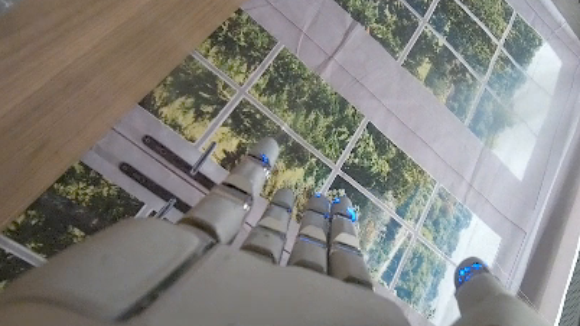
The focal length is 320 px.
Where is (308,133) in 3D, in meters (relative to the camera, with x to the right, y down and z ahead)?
(0.036, -0.047, 0.585)

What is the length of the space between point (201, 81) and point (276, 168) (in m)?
0.171

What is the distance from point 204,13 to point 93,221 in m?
0.303

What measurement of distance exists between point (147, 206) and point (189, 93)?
0.172 metres

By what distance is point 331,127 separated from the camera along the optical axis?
1.965 feet

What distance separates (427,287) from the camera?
0.574m

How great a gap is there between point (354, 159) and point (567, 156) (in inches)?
25.19

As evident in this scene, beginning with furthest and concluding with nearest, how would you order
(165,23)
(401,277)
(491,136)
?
(491,136), (401,277), (165,23)

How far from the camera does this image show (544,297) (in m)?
0.601

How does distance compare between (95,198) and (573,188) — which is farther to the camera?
(573,188)

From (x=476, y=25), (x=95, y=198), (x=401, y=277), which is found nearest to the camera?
(x=95, y=198)

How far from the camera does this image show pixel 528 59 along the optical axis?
79.0cm

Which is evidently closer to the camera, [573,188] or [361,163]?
[361,163]

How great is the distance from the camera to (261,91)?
581 millimetres

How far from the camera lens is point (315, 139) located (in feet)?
1.922

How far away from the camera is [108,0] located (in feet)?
1.098

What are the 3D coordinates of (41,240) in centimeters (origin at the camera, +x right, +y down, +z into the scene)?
(-30.1, 9.2, 45.9)

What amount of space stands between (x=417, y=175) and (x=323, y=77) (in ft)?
0.845

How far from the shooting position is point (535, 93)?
2.527 ft

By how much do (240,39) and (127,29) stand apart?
23.4 centimetres

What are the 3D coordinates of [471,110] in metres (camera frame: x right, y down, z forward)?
(0.422, -0.114, 0.698)

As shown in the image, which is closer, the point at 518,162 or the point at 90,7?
the point at 90,7

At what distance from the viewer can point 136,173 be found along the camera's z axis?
1.648 feet
